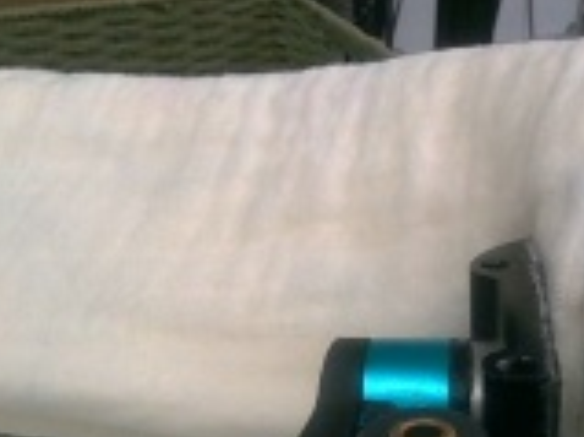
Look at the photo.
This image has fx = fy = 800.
Estimate the real-world distance between the surface at (310, 45) and the surface at (152, 56).
A. 103 millimeters B. 73 millimeters C. 146 millimeters D. 206 millimeters
A. 103 millimeters
the depth at the surface at (442, 20)?
A. 145 millimeters B. 1428 millimeters C. 665 millimeters D. 310 millimeters
B. 1428 millimeters
Work out how far the surface at (361, 38) is from the surface at (442, 20).
A. 998 millimeters B. 703 millimeters
A. 998 millimeters
